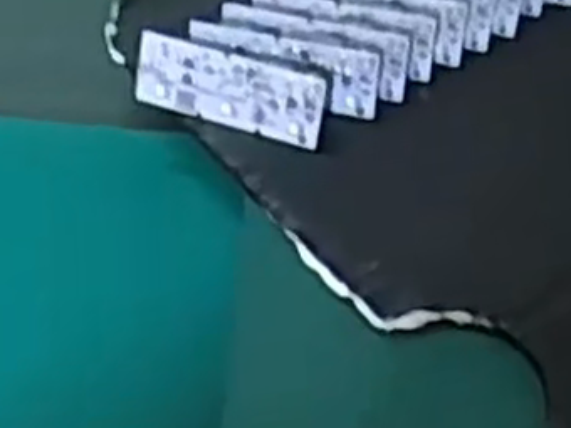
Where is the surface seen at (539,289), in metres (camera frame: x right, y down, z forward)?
(0.079, 0.024, 0.370)

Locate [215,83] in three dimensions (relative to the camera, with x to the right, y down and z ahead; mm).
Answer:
(-23, -44, 408)

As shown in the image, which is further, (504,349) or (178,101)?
(178,101)

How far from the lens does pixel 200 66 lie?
408 mm

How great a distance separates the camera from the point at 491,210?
1.283 feet

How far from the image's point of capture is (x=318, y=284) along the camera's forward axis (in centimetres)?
37.4

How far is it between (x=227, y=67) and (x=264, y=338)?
96 millimetres

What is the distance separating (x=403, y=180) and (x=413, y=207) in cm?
1.3

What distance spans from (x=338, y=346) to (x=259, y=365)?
0.024 m

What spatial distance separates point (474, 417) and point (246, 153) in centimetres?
11.8

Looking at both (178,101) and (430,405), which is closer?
(430,405)

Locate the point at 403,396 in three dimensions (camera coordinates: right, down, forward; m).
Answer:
(0.035, 0.054, 0.355)

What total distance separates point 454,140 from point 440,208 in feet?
0.109

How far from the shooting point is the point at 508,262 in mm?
376

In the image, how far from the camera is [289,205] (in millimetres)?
392

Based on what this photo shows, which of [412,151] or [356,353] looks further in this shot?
[412,151]

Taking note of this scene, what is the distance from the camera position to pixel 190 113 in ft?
1.361

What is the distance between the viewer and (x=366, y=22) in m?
0.416

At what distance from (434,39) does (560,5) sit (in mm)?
63

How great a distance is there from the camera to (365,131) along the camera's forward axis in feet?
1.358

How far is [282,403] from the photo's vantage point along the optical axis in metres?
0.352
